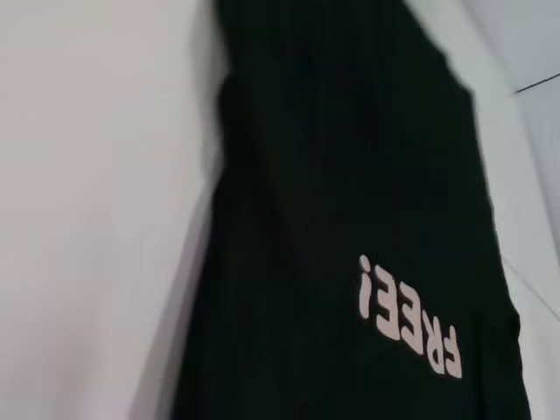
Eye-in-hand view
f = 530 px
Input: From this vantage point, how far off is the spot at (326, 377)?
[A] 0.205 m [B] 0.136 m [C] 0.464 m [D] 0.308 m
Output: [D]
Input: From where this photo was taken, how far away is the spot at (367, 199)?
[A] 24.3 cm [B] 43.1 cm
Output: [B]
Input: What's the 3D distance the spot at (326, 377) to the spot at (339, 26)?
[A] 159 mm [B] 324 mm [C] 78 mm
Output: [B]
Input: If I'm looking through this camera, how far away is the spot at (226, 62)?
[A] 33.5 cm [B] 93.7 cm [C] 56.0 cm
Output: [A]
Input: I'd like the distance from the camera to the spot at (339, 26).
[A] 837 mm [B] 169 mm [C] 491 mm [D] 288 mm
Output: [C]
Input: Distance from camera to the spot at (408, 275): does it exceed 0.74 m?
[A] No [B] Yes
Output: [A]
